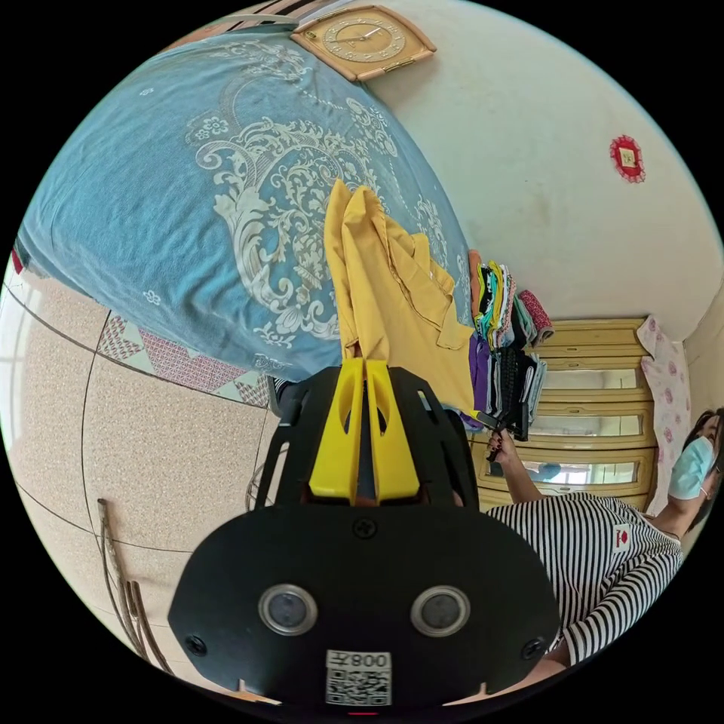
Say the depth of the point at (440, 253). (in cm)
The point at (440, 253) appears at a camera distance of 65.0 centimeters.
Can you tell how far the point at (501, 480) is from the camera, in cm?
The point at (501, 480) sits 136.8 centimeters from the camera.
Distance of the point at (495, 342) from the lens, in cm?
The z-distance from the camera to the point at (495, 342) is 104.5 centimeters.
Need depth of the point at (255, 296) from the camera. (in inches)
From the viewpoint of this photo, the point at (255, 296) is 7.6 inches away.
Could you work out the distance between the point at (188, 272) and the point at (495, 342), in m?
The segment joining the point at (188, 272) and the point at (495, 342) has a length of 1.264 meters.
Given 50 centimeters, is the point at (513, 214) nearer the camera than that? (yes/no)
No.
